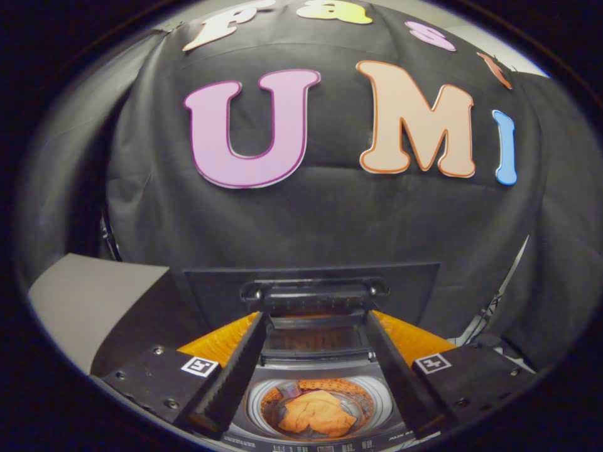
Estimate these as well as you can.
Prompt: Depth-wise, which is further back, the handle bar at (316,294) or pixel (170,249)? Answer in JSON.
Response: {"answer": "pixel (170,249)"}

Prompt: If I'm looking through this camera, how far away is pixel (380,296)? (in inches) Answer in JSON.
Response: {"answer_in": 9.8}

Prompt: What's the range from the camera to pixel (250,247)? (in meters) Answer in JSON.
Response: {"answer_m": 0.492}

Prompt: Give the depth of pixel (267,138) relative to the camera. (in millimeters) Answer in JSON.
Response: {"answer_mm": 382}

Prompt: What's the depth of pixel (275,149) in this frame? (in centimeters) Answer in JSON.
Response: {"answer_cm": 38.7}

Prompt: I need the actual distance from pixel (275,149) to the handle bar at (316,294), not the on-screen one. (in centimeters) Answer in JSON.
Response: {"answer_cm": 32.0}

